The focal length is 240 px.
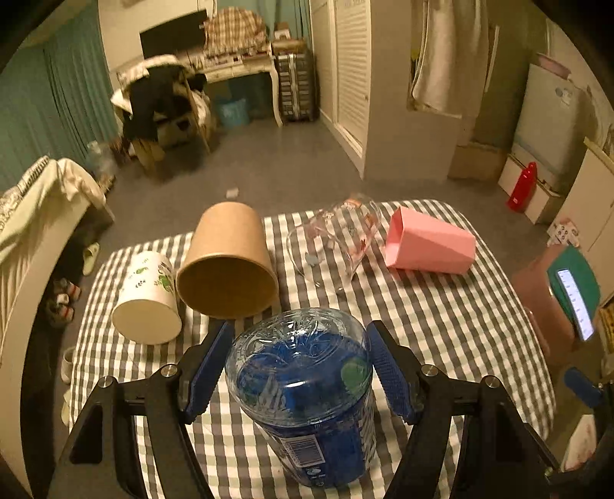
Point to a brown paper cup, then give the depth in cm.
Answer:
[230,268], 25.0 cm

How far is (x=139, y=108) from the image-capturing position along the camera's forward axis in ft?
3.093

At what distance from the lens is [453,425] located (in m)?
0.137

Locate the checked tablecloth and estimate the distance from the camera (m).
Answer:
(422, 326), 0.205 m

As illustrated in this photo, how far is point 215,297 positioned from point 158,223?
1.217 meters

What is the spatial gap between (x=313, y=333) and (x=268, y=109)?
8.489 feet

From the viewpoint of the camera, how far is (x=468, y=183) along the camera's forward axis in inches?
49.97

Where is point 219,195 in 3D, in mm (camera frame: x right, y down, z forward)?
(-456, -390, 1274)

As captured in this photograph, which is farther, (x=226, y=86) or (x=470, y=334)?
(x=226, y=86)

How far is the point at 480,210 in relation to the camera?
1093 mm

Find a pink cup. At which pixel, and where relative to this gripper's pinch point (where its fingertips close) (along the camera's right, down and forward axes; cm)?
(426,245), offset (12.6, -5.2, 7.6)

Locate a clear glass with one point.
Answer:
(334,241)

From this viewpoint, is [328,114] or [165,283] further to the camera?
[328,114]

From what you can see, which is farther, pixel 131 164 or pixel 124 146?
pixel 131 164

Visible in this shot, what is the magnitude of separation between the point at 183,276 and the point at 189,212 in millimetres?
1183

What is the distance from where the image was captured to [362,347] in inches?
3.92

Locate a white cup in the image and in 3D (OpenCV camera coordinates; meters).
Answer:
(147, 303), at (-0.128, 0.034, 0.170)

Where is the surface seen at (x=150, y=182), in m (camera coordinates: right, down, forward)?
(-1.160, -0.630, 1.518)

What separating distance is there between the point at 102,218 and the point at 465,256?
1.842m

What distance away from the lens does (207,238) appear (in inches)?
7.27

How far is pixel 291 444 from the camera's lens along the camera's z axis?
8.1 cm

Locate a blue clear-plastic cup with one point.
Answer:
(299, 384)

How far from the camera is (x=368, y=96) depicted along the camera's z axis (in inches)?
34.19
